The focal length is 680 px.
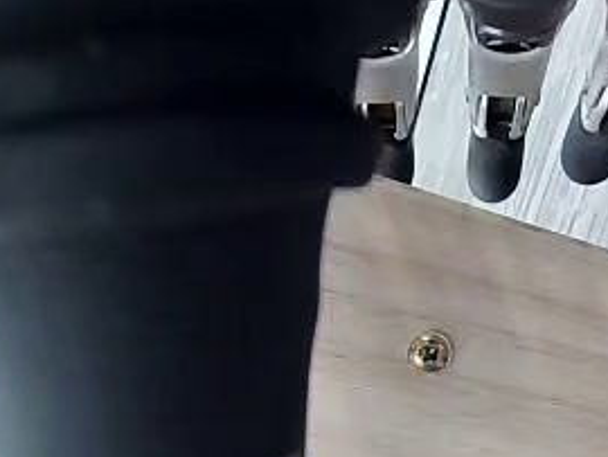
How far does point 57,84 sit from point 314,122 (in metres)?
0.02

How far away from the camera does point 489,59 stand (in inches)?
6.13

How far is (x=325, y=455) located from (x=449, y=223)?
0.06 meters

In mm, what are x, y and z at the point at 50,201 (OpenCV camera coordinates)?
(-17, -1, 50)

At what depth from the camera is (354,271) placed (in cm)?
14.1

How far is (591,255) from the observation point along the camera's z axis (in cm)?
15.1

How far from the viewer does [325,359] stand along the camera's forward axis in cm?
14.6

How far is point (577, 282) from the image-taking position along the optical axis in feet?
0.49

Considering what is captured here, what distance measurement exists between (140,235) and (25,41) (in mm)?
14

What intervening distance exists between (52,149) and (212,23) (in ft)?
0.05

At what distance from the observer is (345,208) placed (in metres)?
0.14

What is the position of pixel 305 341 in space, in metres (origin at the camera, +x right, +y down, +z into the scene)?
(0.000, 0.010, 0.061)

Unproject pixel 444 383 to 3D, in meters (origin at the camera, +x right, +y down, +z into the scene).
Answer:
(0.031, 0.034, 0.146)

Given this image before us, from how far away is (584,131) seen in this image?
180 millimetres

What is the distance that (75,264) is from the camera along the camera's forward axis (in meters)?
0.05

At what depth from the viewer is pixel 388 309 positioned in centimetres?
14.3
